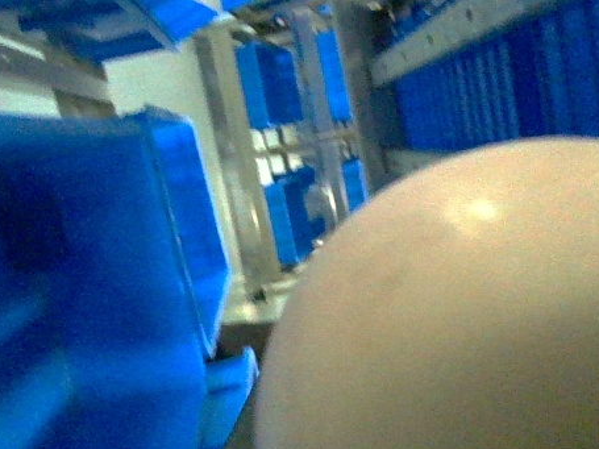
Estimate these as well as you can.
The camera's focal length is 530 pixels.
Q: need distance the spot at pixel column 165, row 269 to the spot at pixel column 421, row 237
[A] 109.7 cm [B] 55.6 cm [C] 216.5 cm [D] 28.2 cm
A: [B]
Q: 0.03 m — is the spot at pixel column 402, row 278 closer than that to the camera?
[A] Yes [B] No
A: [B]
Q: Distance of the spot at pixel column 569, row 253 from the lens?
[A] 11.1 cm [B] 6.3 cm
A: [B]
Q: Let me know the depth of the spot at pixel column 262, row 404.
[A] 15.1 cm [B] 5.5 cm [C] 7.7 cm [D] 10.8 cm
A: [C]
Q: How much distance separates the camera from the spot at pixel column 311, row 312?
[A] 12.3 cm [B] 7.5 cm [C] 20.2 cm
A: [B]
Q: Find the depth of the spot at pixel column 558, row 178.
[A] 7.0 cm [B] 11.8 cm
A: [A]
